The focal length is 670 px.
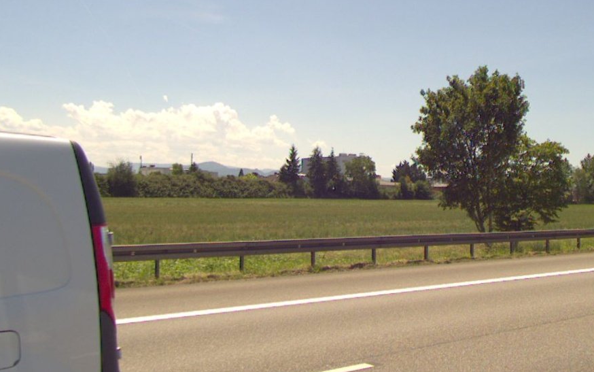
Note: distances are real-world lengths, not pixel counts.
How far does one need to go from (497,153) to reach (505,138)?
2.52ft

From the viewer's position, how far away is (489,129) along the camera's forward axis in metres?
27.1

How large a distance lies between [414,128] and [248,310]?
21.6 metres

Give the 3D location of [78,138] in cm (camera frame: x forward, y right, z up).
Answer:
(306, -96, 20)

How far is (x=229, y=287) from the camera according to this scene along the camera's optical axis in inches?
483

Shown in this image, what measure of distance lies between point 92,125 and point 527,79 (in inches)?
1069

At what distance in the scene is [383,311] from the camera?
368 inches

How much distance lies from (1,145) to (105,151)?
0.43 metres

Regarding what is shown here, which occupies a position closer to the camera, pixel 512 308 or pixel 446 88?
pixel 512 308

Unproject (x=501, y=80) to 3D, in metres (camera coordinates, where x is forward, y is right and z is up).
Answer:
(27.68, 8.58, 4.22)

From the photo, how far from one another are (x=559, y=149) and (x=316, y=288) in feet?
68.9

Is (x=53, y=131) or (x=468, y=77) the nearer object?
(x=53, y=131)

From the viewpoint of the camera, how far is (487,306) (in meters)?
9.74

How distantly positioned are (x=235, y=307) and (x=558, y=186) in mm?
23255

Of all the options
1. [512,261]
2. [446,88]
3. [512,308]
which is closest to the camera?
[512,308]

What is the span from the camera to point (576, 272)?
14499mm

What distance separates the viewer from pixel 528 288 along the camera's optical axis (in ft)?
38.4

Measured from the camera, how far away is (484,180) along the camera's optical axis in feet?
90.9

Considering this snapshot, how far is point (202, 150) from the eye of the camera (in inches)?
139

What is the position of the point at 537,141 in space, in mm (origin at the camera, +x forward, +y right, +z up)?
(30698, 11200, 2024)

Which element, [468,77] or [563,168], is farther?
[563,168]

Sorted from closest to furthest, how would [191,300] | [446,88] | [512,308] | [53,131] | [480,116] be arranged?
[53,131] < [512,308] < [191,300] < [480,116] < [446,88]

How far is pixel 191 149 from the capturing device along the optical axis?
3.62 metres
